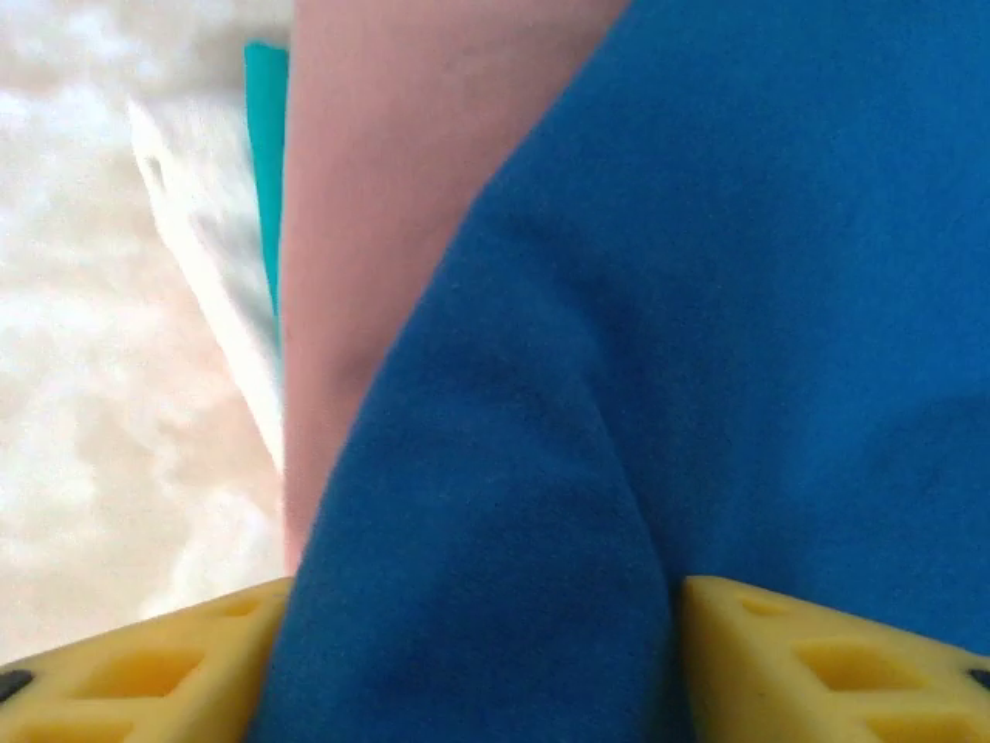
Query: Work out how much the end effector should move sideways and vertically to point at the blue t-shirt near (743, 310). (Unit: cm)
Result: Right 3.9 cm, then up 4.0 cm
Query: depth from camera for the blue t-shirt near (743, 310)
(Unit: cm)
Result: 9.8 cm
